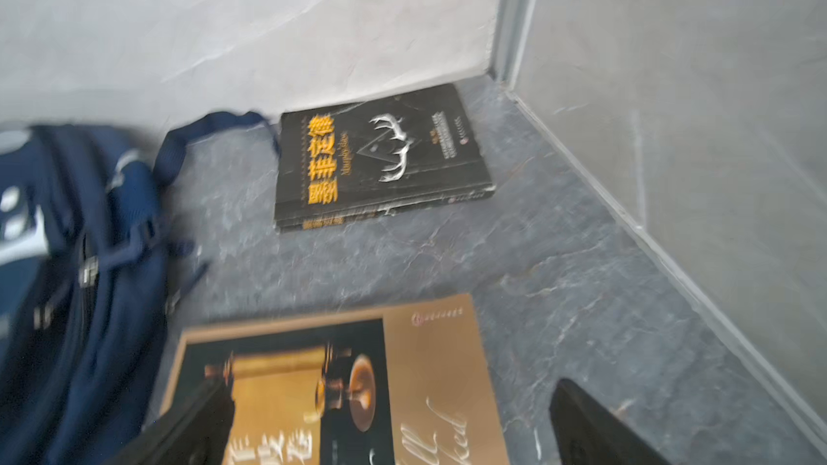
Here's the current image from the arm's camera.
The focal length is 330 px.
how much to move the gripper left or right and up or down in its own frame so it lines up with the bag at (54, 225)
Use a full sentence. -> To line the gripper up with the bag at (54, 225) in its own frame, it should move 285 millimeters left and 54 millimeters down.
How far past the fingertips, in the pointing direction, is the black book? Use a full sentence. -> For the fingertips to be even with the black book, the arm must advance 256 millimeters.
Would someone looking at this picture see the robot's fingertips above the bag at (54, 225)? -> No.
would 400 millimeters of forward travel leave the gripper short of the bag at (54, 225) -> no
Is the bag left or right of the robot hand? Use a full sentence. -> To line up with the bag, the gripper must shift left.
